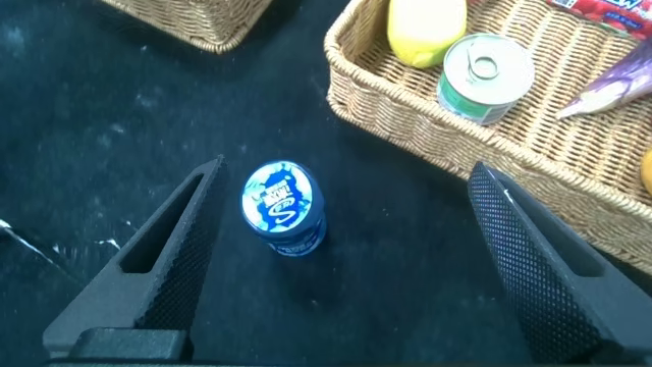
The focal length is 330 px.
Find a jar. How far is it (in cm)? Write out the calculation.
Pixel: (283, 207)
Endpoints: (259, 235), (314, 180)
Apparent size = sqrt((314 - 259)**2 + (235 - 180)**2) = 78 px
True size ~ 4.4 cm
Distance from the camera = focal length * true size / apparent size = 330 * 4.4 / 78 = 18.6 cm
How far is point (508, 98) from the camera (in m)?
0.24
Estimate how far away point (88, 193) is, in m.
0.28
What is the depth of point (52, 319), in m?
0.25
